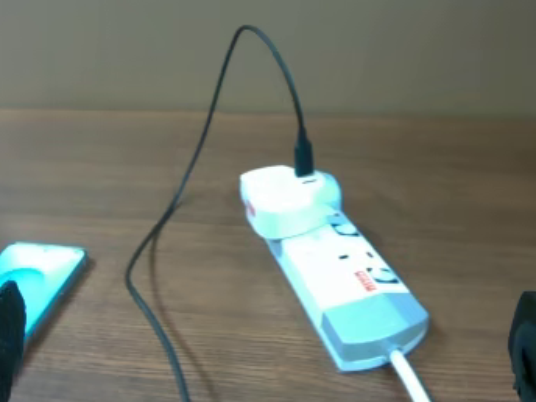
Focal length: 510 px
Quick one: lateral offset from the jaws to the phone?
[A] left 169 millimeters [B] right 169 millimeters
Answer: [A] left 169 millimeters
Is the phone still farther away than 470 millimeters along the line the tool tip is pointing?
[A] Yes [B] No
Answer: [B] No
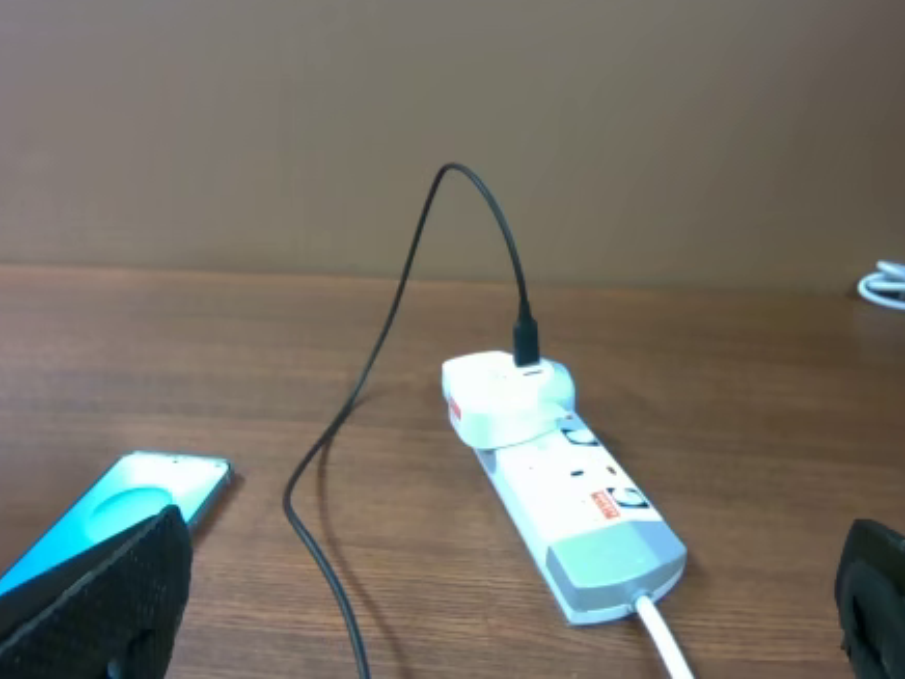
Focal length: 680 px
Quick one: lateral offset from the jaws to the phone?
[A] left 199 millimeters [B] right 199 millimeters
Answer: [A] left 199 millimeters
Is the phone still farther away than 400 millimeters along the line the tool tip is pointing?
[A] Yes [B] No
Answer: [B] No
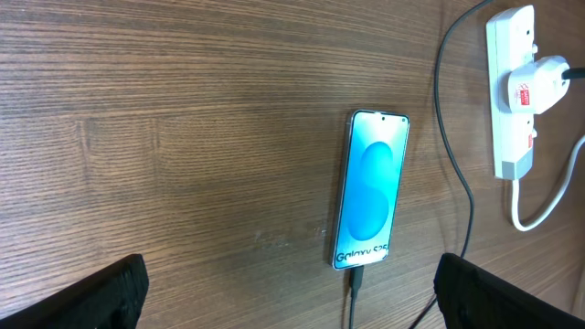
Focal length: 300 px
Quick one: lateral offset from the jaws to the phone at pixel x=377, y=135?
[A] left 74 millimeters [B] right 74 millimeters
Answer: [B] right 74 millimeters
